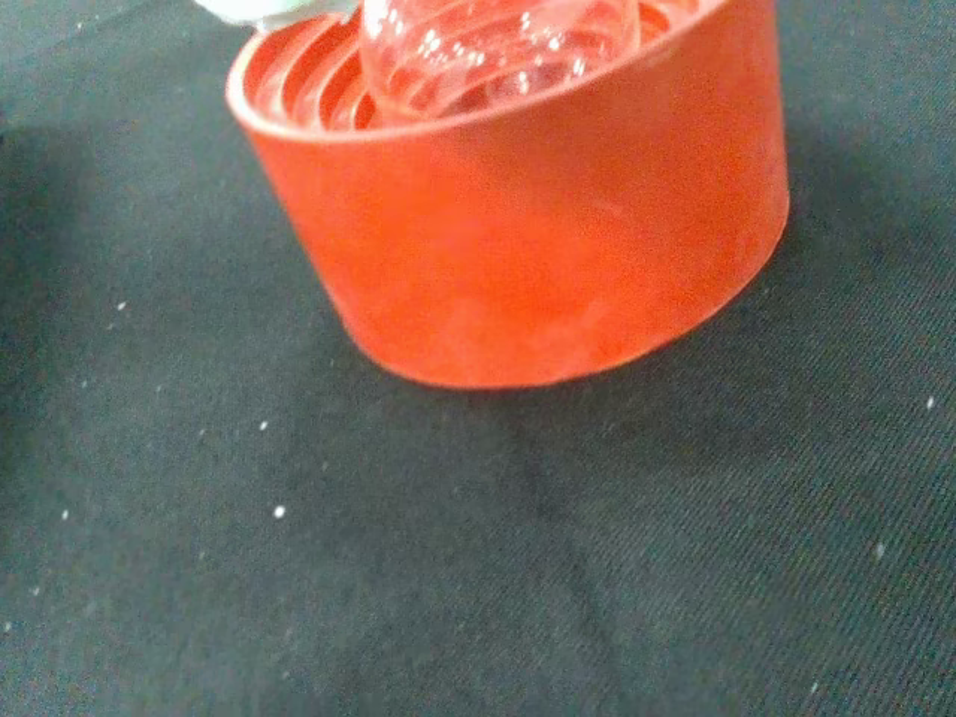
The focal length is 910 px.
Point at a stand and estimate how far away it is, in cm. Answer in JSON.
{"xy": [537, 224], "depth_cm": 13.5}
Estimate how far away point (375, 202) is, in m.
0.14
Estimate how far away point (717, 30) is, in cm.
13.1
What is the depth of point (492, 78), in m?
0.15
